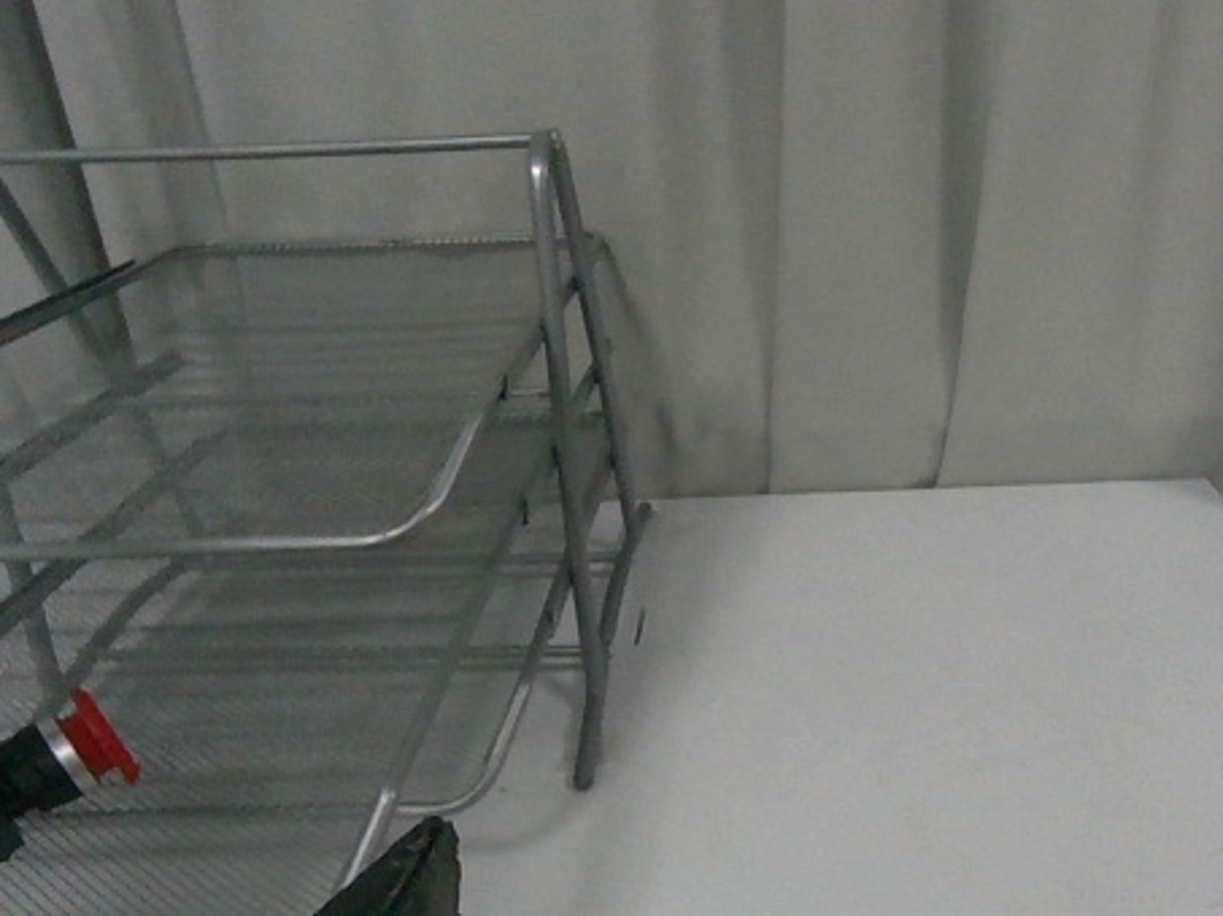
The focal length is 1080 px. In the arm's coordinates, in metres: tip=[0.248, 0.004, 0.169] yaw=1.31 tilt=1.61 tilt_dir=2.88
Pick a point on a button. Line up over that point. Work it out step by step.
Button: pixel (12, 771)
Spot straight below the gripper: below the picture
Error right in the picture ≈ -0.262 m
Error up in the picture ≈ 0.201 m
Picture right, in the arm's axes = (cos(yaw), sin(yaw)) = (cos(1.31), sin(1.31)) = (0.258, 0.966)
Picture up, in the arm's axes = (-sin(yaw), cos(yaw)) = (-0.966, 0.258)
Move = error right · picture right + error up · picture up = -0.262 · (0.258, 0.966) + 0.201 · (-0.966, 0.258) = (-0.262, -0.201) m
Target = tip + move = (0.248, 0.004) + (-0.262, -0.201) = (-0.014, -0.197) m
Distance to move = √((-0.262)² + (-0.201)²) = 0.330 m
Lined up already (within 0.02 m)? 0.330 ≥ 0.02, so no
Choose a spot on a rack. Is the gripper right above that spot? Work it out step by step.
Rack: pixel (565, 460)
Spot straight below the gripper: below the picture
Error right in the picture ≈ -0.107 m
Error up in the picture ≈ 0.389 m
Picture right, in the arm's axes = (cos(yaw), sin(yaw)) = (cos(1.31), sin(1.31)) = (0.258, 0.966)
Picture up, in the arm's axes = (-sin(yaw), cos(yaw)) = (-0.966, 0.258)
Move = error right · picture right + error up · picture up = -0.107 · (0.258, 0.966) + 0.389 · (-0.966, 0.258) = (-0.403, -0.003) m
Target = tip + move = (0.248, 0.004) + (-0.403, -0.003) = (-0.155, 0.001) m
Distance to move = √((-0.403)² + (-0.003)²) = 0.403 m
Lined up (within 0.02 m)? 0.403 ≥ 0.02, so no
